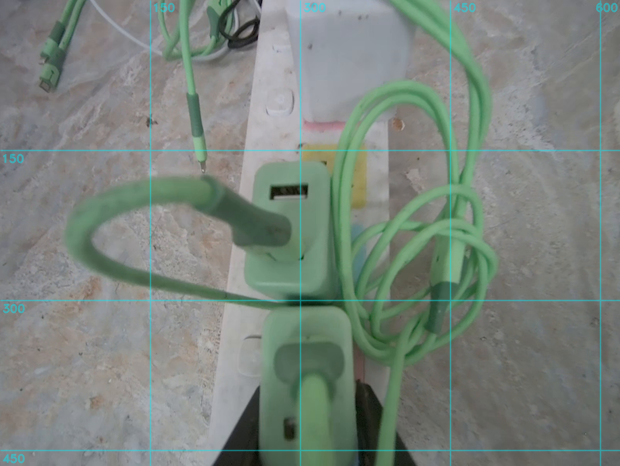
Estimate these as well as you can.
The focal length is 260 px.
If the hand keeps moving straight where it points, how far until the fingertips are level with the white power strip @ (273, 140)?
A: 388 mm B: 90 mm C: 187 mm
B: 90 mm
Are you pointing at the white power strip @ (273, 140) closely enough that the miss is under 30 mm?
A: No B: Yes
A: No
